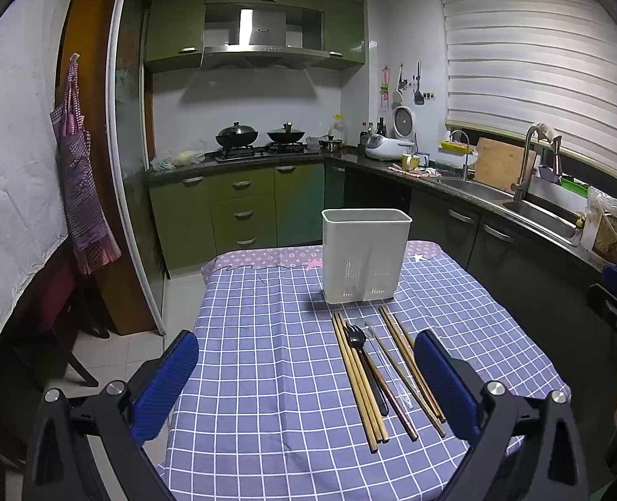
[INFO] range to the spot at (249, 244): 1958 millimeters.
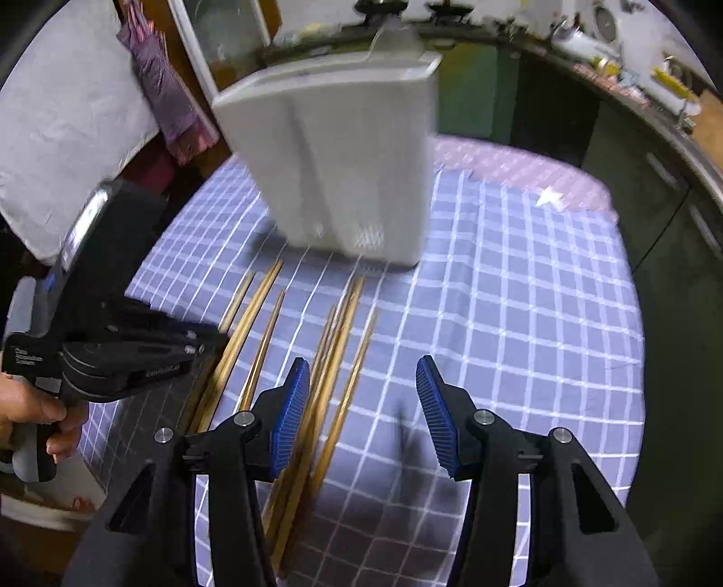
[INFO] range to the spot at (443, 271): 224 millimeters.
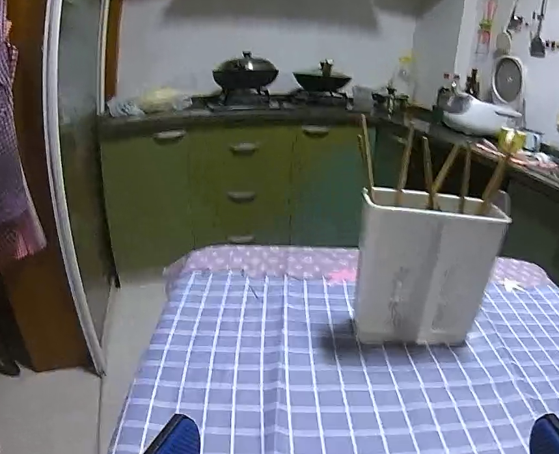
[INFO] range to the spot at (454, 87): 1878 millimeters.
